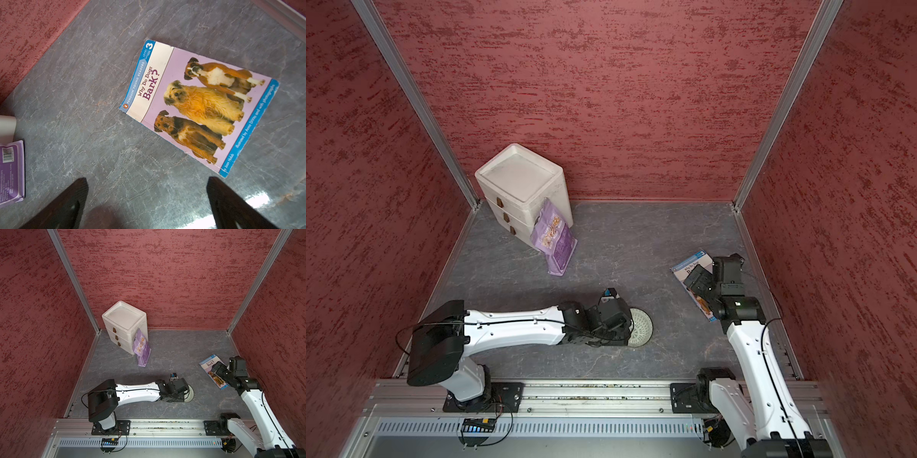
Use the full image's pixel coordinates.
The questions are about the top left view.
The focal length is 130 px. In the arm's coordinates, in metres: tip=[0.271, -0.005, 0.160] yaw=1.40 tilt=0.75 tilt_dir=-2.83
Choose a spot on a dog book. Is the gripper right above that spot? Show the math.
Dog book: at (198, 105)
Where the gripper would land: (179, 157)
Error right in the image ≈ 0.038 m
Error up in the image ≈ 0.086 m
Image right, in the arm's axes = (cos(yaw), sin(yaw)) = (cos(1.40), sin(1.40)) = (0.170, 0.985)
Image up, in the arm's axes = (-sin(yaw), cos(yaw)) = (-0.985, 0.170)
Move = error right · image right + error up · image up = 0.038 · (0.170, 0.985) + 0.086 · (-0.985, 0.170) = (-0.078, 0.052) m
New position = tip + move = (0.271, -0.005) + (-0.078, 0.052) = (0.193, 0.047) m
Distance to move = √((-0.078)² + 0.052²) = 0.094 m
Lined up (within 0.02 m)? 0.094 ≥ 0.02, so no
